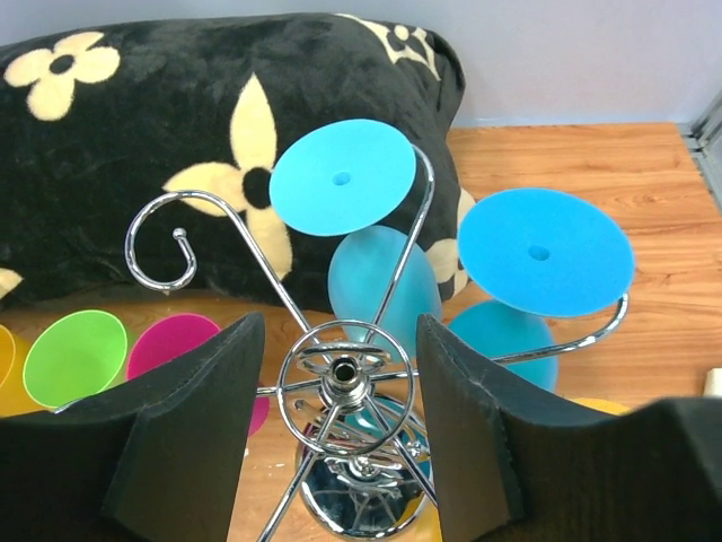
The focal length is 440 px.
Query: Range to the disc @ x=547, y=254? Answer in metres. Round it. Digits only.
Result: 0.19
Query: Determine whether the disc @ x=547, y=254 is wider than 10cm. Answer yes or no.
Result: No
